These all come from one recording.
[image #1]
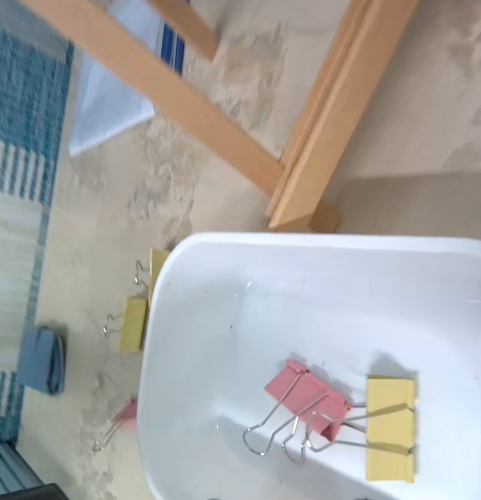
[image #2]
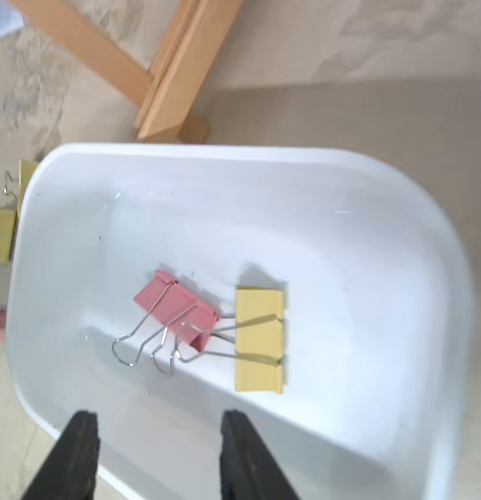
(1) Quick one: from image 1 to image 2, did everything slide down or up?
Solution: Up.
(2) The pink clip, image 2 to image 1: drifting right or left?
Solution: Right.
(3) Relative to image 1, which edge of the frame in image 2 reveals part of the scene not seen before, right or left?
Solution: Right.
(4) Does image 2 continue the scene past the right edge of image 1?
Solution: Yes.
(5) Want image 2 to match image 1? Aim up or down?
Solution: Up.
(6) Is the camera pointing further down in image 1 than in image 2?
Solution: No.
